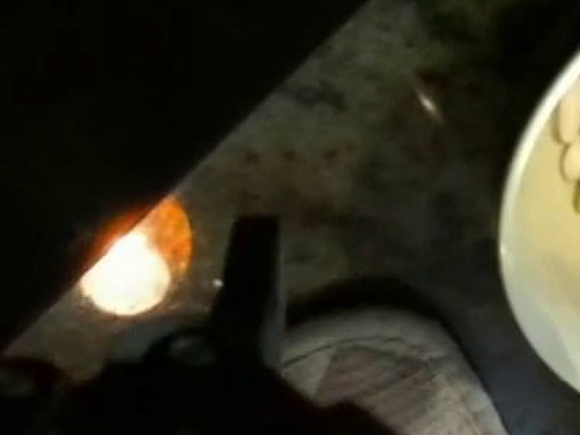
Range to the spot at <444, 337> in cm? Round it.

30 cm

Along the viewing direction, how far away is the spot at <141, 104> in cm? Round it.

26 cm

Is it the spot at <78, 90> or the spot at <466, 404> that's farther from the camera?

the spot at <466, 404>

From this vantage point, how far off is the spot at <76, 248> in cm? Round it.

28 cm

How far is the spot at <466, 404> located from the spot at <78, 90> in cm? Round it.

14 cm

